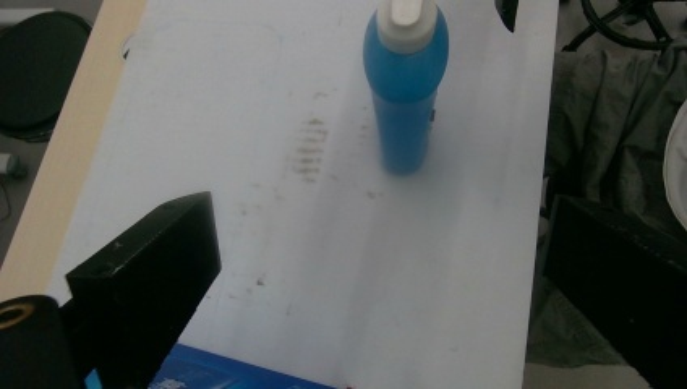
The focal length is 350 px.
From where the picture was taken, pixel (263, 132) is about 39.8 cm away.
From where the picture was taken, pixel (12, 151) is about 124.2 cm away.
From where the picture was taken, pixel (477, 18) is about 39.1 cm away.
